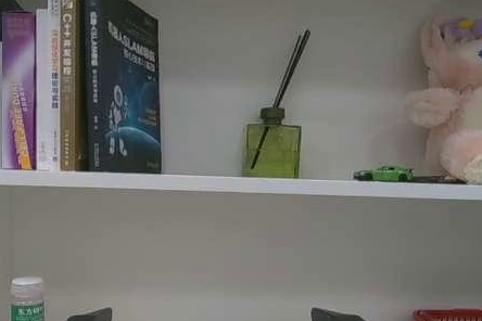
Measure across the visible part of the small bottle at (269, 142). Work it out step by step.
Physical size ≈ 9.0 cm
Endpoints: (245, 141), (300, 144)
Size in the image = √((300 - 245)² + (144 - 141)²) = 55 px
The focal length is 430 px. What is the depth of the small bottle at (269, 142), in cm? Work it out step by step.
Distance = focal length · physical size / size in the image = 430 · 9.0 / 55 = 70.4 cm
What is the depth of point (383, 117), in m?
0.75
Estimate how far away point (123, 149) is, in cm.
60.0
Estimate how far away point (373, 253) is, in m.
0.77
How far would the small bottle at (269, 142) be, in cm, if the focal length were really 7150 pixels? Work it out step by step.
Distance = focal length · physical size / size in the image = 7150 · 9.0 / 55 = 1170.0 cm
